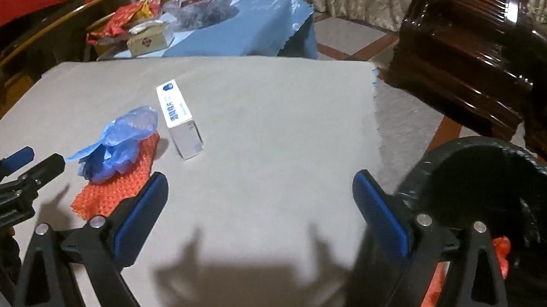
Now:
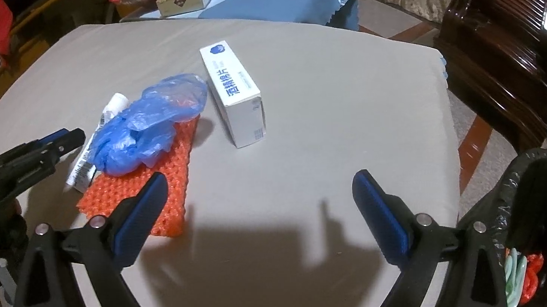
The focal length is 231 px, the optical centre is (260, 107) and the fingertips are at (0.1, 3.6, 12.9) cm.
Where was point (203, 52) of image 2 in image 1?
[158, 89]
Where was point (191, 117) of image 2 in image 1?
[147, 136]
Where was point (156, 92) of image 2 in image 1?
[124, 120]
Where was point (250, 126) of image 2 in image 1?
[190, 142]
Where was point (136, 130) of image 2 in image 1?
[111, 145]
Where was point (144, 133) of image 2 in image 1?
[116, 148]
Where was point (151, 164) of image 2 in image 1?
[122, 171]
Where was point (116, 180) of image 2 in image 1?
[99, 187]
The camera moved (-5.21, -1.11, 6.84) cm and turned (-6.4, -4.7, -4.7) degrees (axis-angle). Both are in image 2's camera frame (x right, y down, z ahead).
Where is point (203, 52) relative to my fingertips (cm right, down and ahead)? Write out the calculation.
Match in image 1: (158, 89)
Lens distortion: too large to triangulate
Depth by eye ≈ 23.3 cm
Right of the camera ≈ -6.0 cm
Down from the camera ≈ -5.8 cm
Offset = (right, down, depth) - fingertips = (-6.0, -5.8, 23.3) - (0.1, 3.6, 12.9) = (-6.1, -9.4, 10.4) cm
Between the fingers? no
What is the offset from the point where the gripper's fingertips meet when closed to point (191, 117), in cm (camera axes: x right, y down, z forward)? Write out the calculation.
Match in image 1: (147, 136)
Lens distortion: too large to triangulate
Depth by eye ≈ 17.9 cm
Right of the camera ≈ -5.5 cm
Down from the camera ≈ 0.8 cm
Offset = (right, down, depth) - fingertips = (-5.5, 0.8, 17.9) - (0.1, 3.6, 12.9) = (-5.6, -2.8, 5.0) cm
Between the fingers? no
